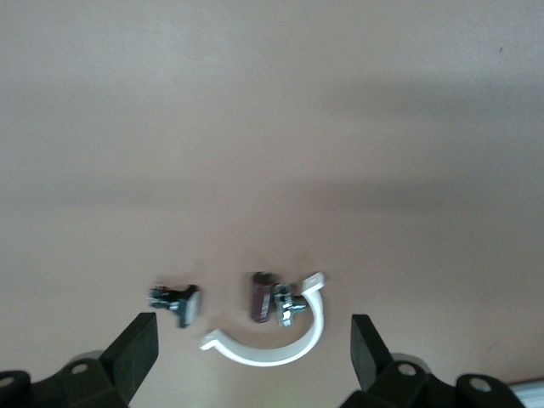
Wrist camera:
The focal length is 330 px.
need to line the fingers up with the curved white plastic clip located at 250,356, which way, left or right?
left
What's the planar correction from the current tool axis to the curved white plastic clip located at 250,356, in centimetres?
2.5 to the left and 17.7 down
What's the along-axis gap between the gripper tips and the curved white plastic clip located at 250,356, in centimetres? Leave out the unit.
29.2
